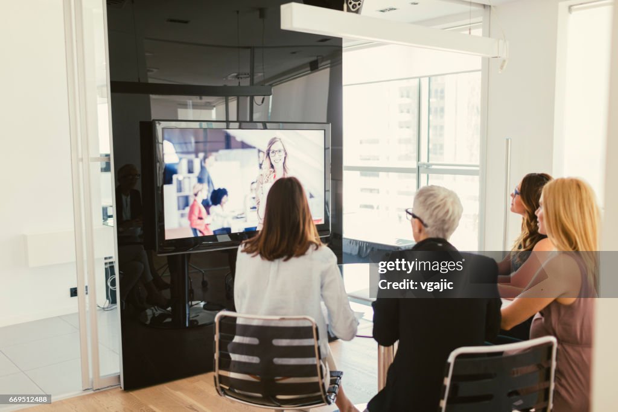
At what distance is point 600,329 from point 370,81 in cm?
574

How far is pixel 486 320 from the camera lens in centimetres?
204

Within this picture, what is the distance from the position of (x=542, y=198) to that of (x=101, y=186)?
8.58 ft

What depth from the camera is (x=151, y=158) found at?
142 inches

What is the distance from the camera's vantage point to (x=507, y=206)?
5230mm

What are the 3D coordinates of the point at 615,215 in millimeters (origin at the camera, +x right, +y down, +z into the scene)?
(937, 28, 1766)

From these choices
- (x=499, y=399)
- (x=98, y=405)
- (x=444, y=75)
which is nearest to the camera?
(x=499, y=399)

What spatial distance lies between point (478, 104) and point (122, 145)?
4469 millimetres

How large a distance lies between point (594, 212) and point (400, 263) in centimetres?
91

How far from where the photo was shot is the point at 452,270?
77.4 inches

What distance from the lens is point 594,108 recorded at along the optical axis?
15.7ft

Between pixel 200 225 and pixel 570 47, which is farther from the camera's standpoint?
pixel 570 47

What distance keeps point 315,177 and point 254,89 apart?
811mm

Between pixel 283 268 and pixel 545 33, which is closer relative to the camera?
pixel 283 268

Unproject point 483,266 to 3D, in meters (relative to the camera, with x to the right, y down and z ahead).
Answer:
(0.60, 0.21, 1.99)

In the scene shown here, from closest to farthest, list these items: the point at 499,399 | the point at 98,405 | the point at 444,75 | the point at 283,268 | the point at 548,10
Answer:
1. the point at 499,399
2. the point at 283,268
3. the point at 98,405
4. the point at 548,10
5. the point at 444,75

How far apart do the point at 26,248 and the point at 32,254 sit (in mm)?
83

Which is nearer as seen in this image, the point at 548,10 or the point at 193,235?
the point at 193,235

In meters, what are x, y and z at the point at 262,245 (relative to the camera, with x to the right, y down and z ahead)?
(-0.19, 0.16, 2.36)

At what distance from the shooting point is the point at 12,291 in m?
5.19

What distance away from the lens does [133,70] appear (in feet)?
11.7

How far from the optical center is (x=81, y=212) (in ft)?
11.8

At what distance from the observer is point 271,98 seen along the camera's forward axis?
13.8ft
